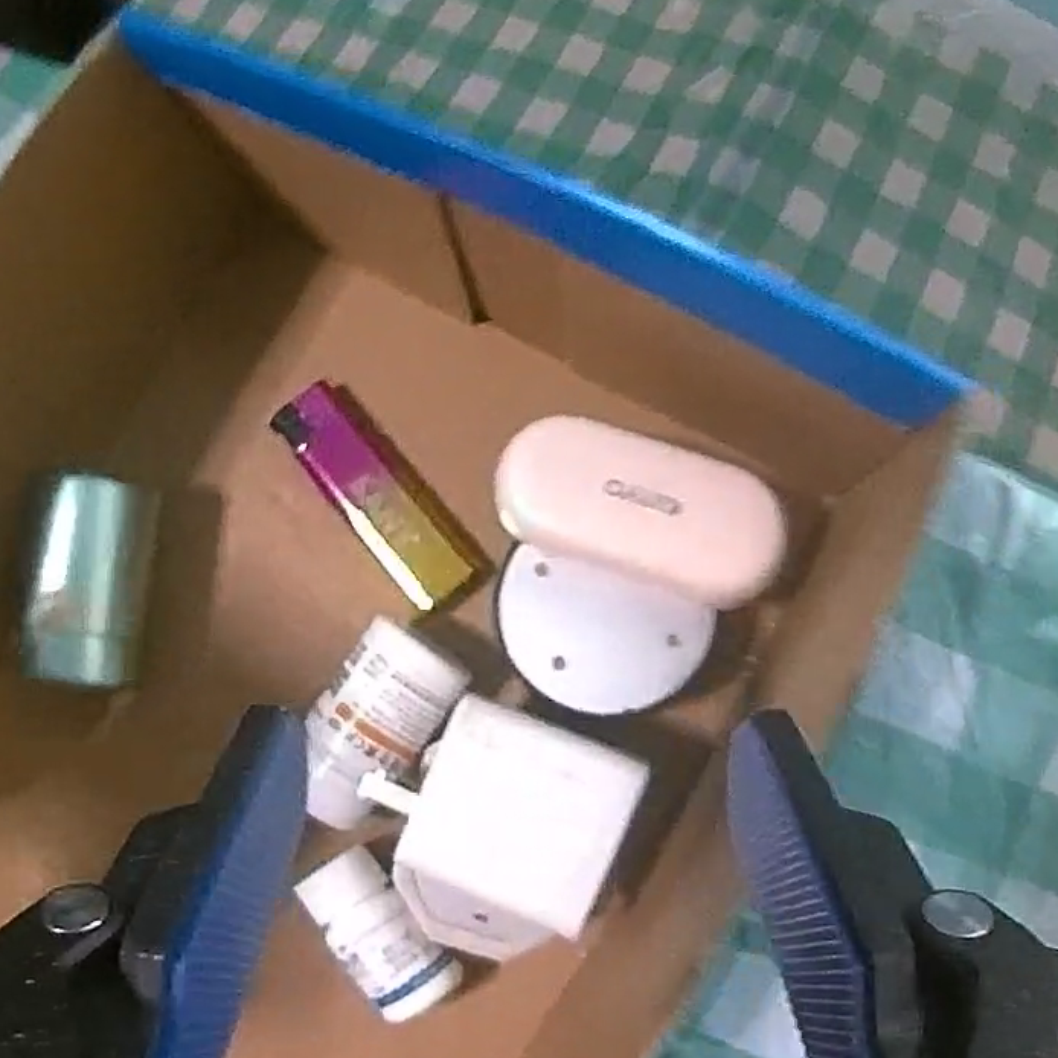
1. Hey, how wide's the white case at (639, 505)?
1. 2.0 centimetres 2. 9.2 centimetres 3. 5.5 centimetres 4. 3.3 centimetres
4. 3.3 centimetres
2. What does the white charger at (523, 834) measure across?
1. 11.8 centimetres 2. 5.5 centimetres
2. 5.5 centimetres
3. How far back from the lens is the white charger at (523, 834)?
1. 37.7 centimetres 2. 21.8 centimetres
2. 21.8 centimetres
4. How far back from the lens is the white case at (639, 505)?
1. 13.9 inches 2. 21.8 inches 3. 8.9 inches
3. 8.9 inches
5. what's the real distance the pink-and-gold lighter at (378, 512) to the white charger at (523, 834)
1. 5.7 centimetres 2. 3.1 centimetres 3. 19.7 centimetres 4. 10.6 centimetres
4. 10.6 centimetres
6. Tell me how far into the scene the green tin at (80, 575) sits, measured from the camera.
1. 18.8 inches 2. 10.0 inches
2. 10.0 inches
